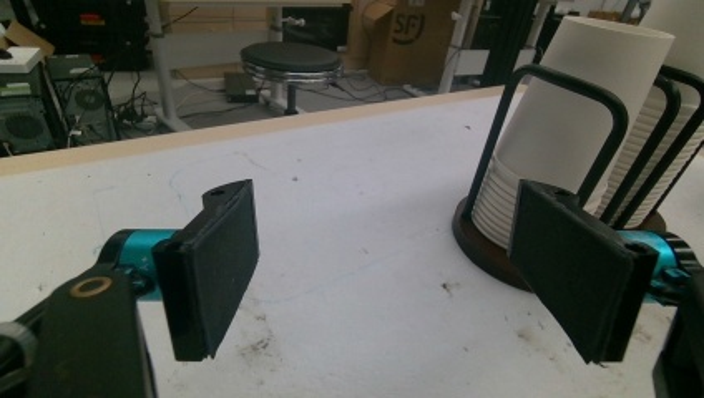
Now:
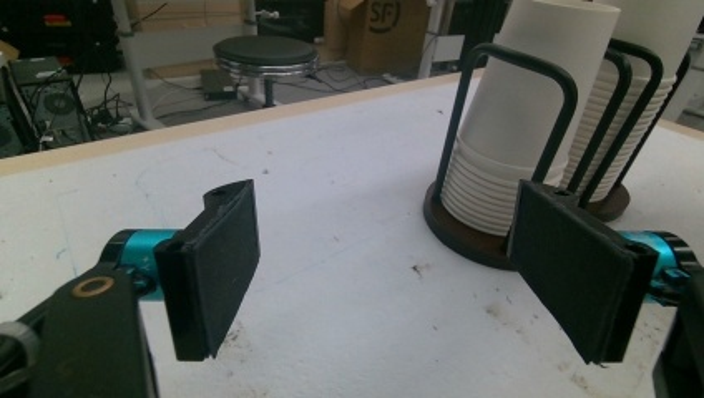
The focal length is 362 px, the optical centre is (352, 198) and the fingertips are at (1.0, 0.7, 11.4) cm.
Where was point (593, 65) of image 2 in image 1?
[642, 91]
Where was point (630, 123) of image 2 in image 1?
[674, 150]
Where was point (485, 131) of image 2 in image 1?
[523, 151]
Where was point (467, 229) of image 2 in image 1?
[498, 249]
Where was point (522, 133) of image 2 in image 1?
[563, 155]
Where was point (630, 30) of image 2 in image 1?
[680, 57]
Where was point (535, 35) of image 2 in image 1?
[582, 58]
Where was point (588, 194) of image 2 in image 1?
[624, 220]
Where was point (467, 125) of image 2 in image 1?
[504, 142]
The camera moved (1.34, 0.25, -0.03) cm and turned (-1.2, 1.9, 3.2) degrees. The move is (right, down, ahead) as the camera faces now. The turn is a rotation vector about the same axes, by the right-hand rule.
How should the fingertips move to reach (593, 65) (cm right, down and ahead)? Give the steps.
Same point in image 1: (642, 91)
Lens distortion: small
With the camera's turn undone = (642, 91) rotated by (1.2, -1.9, -3.2) degrees = (618, 70)
Disparity in x = 618 − 593 = 25 px
Pixels from centre = 618 − 352 = 266 px
Depth = (focal length × move right − pixels from centre × move ahead) ÷ disparity = (362 × 1.34 − 266 × (-0.03)) ÷ 25 = (485.08 − (-7.98)) ÷ 25 = 493.06 ÷ 25 = 19.7 cm
Right of the camera ≈ 13.3 cm
Down from the camera ≈ -7.4 cm
From the fingertips = (right, down, depth) − fingertips = (13.3, -7.4, 19.7) − (1.0, 0.7, 11.4) = (12.3, -8.1, 8.3) cm
Between the fingers? no
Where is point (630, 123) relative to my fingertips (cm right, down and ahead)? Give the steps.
Same point in image 1: (674, 150)
Lens distortion: small
With the camera's turn undone = (674, 150) rotated by (1.2, -1.9, -3.2) degrees = (651, 127)
Disparity in x = 651 − 630 = 21 px
Pixels from centre = 651 − 352 = 299 px
Depth = (focal length × move right − pixels from centre × move ahead) ÷ disparity = (362 × 1.34 − 299 × (-0.03)) ÷ 21 = (485.08 − (-8.97)) ÷ 21 = 494.05 ÷ 21 = 23.5 cm
Right of the camera ≈ 18.3 cm
Down from the camera ≈ -5.0 cm
From the fingertips = (right, down, depth) − fingertips = (18.3, -5.0, 23.5) − (1.0, 0.7, 11.4) = (17.3, -5.7, 12.1) cm
Between the fingers? no
